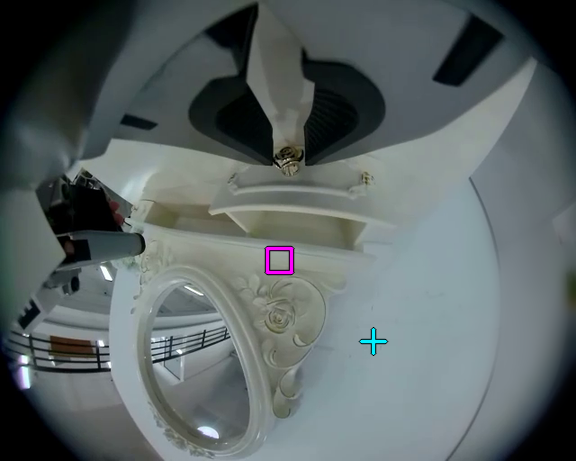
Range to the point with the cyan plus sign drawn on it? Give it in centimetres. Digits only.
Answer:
21.6
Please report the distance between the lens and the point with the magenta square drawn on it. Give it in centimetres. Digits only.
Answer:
27.5
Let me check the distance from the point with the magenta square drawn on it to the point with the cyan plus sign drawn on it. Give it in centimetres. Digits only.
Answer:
27.6
